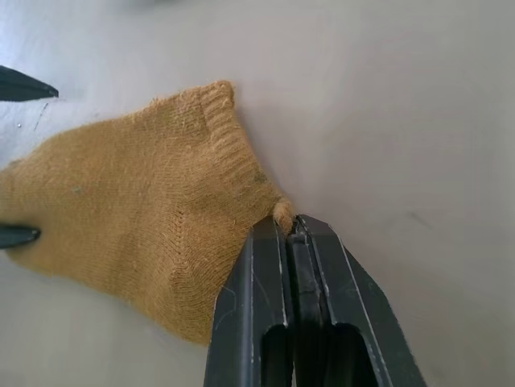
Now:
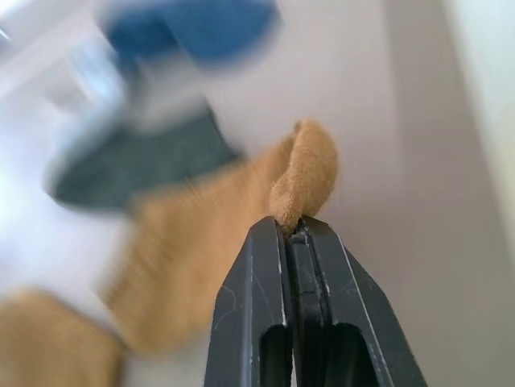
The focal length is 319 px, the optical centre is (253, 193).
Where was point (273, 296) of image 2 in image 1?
on the gripper
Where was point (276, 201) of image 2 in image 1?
moved
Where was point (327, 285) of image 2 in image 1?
on the gripper
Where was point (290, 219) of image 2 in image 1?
moved
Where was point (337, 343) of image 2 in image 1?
on the gripper
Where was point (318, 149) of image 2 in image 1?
moved
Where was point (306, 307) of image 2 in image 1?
on the gripper
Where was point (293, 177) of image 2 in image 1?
moved
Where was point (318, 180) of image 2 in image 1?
moved
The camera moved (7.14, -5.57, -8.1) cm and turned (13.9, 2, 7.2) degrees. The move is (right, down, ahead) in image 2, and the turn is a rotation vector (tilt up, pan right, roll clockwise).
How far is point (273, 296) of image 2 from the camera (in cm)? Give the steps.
Match in image 1: it moves with the camera, so can't triangulate
Depth by eye ~ 5.9 cm
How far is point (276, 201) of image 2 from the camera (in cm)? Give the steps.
Match in image 1: it moved, so can't triangulate
Depth by eye ~ 9.1 cm
